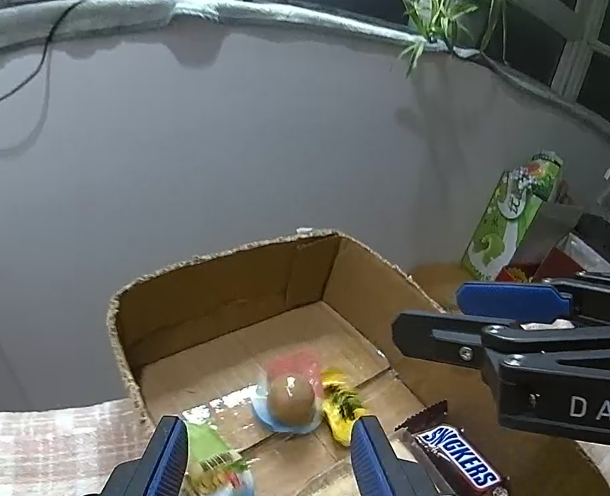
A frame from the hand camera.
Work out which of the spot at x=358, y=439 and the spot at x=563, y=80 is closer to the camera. the spot at x=358, y=439
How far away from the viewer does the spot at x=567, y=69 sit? approx. 161.2 cm
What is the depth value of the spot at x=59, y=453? approx. 16.8 cm
